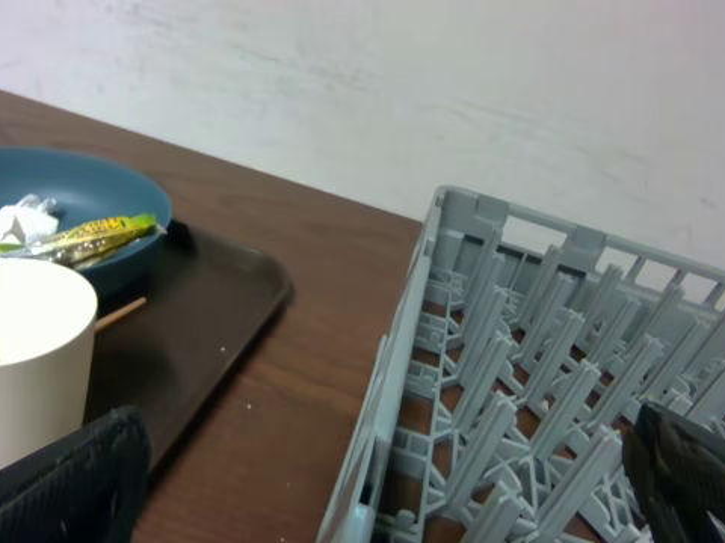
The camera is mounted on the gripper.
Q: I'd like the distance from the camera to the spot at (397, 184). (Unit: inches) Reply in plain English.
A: The camera is separated from the spot at (397, 184) by 24.1 in.
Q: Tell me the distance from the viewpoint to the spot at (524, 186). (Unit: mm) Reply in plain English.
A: The distance from the camera to the spot at (524, 186) is 579 mm.
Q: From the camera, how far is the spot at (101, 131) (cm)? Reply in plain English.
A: The spot at (101, 131) has a depth from the camera of 63.1 cm.
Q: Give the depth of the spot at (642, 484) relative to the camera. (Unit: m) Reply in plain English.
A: The spot at (642, 484) is at a depth of 0.087 m.
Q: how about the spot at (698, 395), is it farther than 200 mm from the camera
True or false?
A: true
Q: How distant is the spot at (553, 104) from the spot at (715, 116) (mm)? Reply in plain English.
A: Measured in 3D, the distance from the spot at (715, 116) to the spot at (553, 104) is 167 mm.
